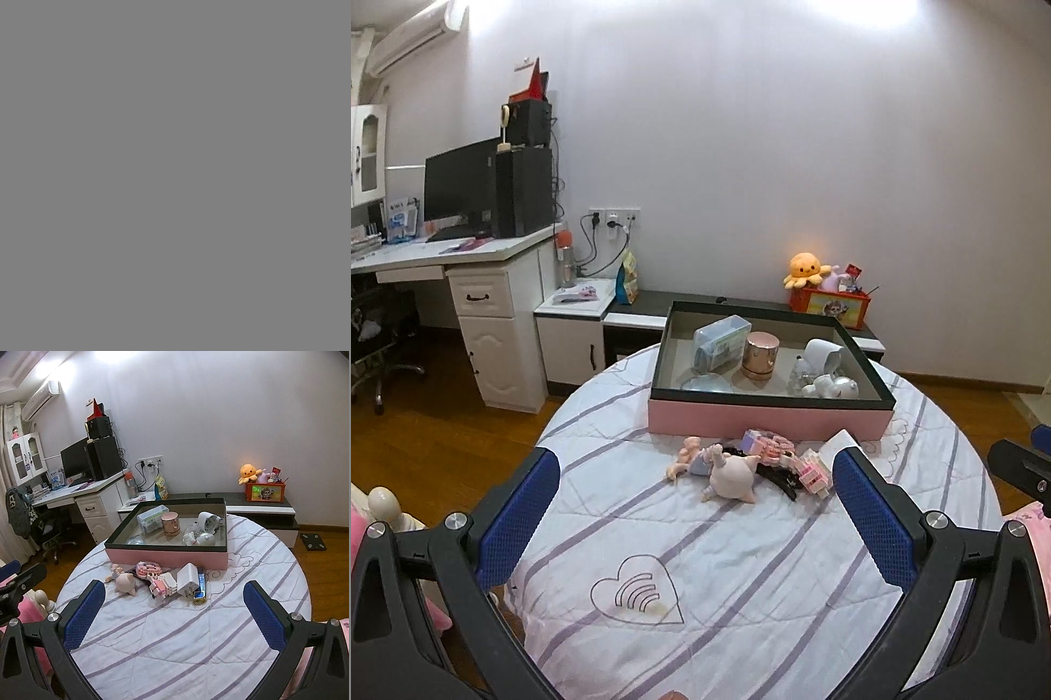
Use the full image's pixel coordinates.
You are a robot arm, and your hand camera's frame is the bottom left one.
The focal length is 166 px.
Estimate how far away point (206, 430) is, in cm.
116.3
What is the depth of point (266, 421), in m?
0.963
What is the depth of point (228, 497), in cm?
132.7
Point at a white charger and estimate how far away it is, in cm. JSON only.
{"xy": [188, 579], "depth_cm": 27.7}
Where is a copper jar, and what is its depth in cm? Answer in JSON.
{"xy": [170, 523], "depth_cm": 42.5}
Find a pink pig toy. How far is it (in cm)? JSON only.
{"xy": [126, 583], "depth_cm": 30.1}
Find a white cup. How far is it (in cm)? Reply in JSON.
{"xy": [207, 520], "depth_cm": 41.5}
